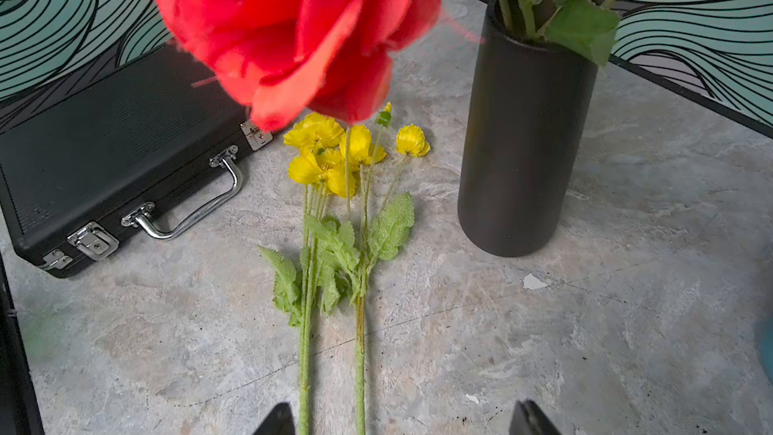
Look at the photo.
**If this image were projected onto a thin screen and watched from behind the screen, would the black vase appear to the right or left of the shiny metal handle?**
left

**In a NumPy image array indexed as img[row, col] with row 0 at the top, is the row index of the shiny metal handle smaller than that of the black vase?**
no

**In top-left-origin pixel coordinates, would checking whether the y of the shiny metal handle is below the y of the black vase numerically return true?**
no

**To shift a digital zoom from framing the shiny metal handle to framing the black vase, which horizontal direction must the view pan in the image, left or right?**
right

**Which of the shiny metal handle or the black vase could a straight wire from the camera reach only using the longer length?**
the shiny metal handle

